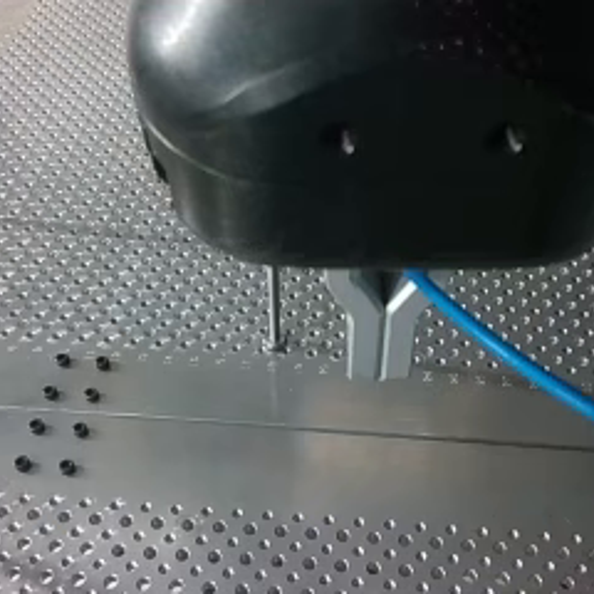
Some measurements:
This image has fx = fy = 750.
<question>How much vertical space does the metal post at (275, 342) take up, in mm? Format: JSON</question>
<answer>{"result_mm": 70}</answer>
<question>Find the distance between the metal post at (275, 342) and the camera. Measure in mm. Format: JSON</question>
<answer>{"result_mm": 588}</answer>
